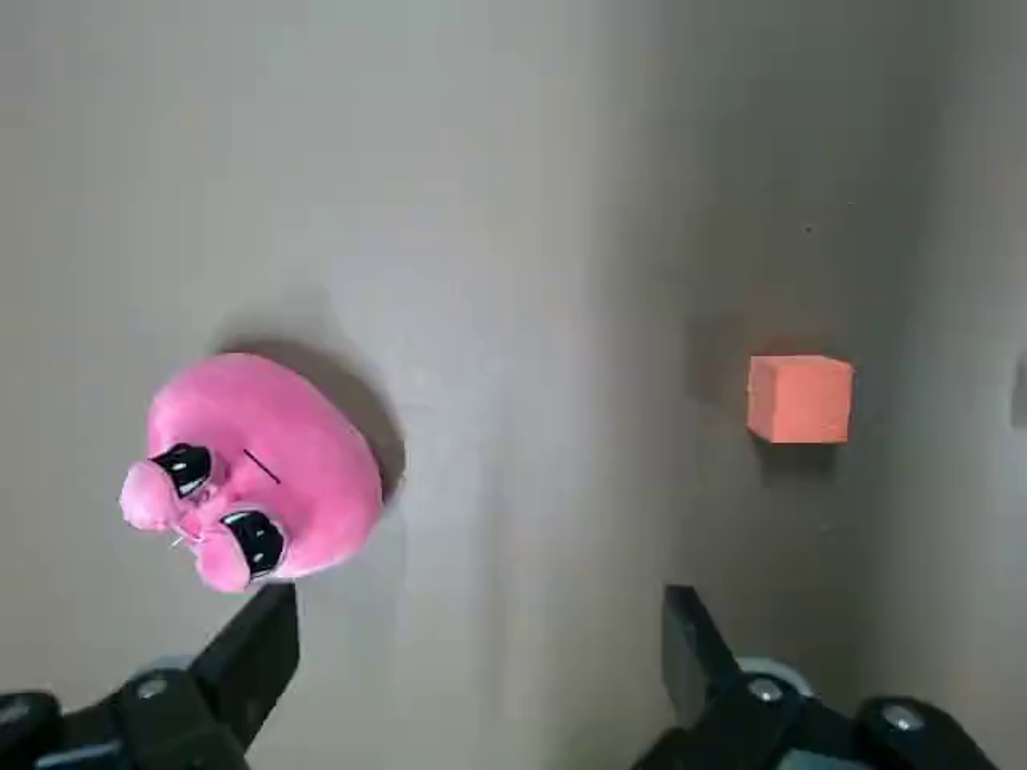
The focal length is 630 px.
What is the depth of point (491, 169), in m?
0.513
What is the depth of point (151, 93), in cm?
50.5
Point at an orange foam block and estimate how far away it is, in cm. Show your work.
Location: (799, 393)
Endpoints: (748, 399), (851, 399)
Size in the image = 851 − 748 = 103 px
True size ≈ 8.0 cm
Depth = focal length × true size / size in the image = 630 × 8.0 / 103 = 48.9 cm
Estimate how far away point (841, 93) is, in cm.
49.6
